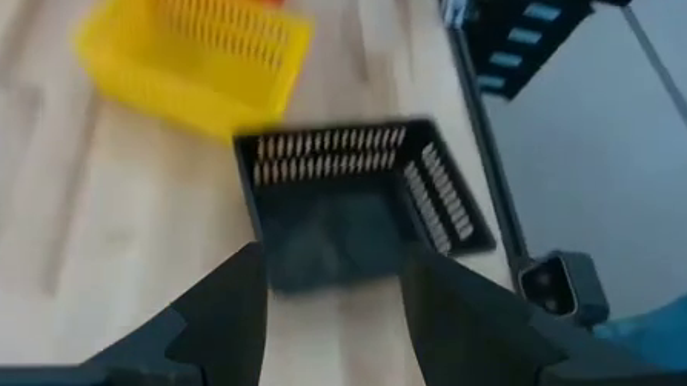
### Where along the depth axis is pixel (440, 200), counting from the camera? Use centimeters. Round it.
40 centimeters.

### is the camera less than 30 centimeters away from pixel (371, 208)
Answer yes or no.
No.

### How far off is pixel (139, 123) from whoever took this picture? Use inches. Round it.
15 inches.

